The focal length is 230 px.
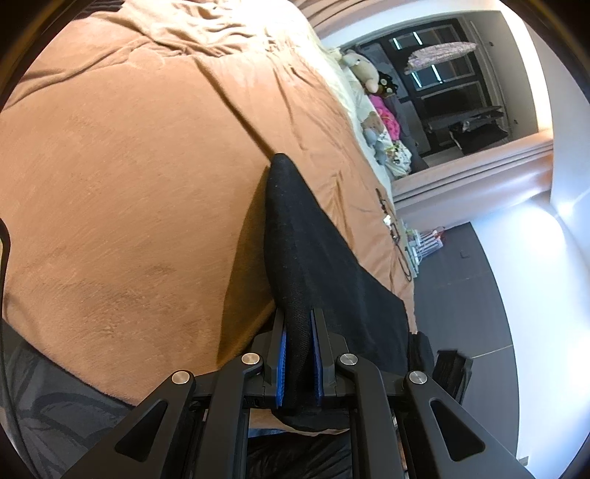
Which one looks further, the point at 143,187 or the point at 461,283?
the point at 461,283

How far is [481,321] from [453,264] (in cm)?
60.3

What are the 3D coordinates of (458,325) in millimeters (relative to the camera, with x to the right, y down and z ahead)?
(1263, 550, 1415)

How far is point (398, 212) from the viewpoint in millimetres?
1853

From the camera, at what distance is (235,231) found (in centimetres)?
19.9

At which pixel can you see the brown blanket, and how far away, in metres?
(129, 184), 0.122 metres

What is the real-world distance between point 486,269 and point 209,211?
7.074 ft

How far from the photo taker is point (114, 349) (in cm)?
8.8

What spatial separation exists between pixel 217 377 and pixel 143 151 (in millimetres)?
169

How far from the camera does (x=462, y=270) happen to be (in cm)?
163.1

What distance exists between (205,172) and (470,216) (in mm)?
2348

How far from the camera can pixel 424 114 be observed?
1892mm

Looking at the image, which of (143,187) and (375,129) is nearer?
(143,187)

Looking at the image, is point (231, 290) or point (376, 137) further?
point (376, 137)

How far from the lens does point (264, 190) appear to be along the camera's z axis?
10.03 inches

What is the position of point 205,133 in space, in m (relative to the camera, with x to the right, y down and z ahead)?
(-0.097, -0.128, 0.202)

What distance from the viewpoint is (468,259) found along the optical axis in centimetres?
164.7

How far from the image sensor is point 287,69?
1.575 feet
